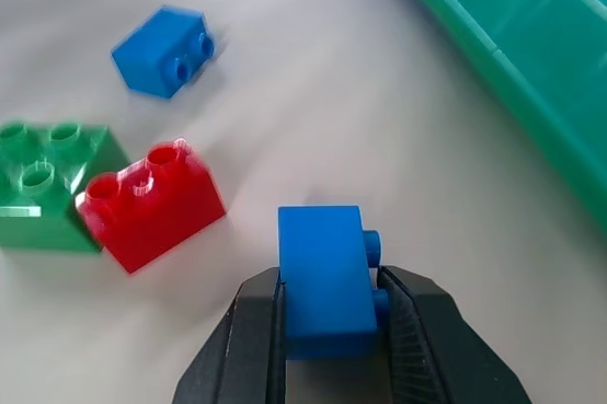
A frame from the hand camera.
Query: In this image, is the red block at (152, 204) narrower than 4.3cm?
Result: yes
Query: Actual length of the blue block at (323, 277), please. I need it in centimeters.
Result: 3.4cm or so.
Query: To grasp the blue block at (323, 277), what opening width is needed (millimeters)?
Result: Around 18mm, I'd say.
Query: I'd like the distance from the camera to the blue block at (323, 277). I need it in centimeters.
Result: It's about 9.2cm away.
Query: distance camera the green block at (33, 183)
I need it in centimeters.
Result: It's 11.0cm away.
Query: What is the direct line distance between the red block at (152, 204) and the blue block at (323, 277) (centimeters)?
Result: Roughly 4.7cm in a straight line.
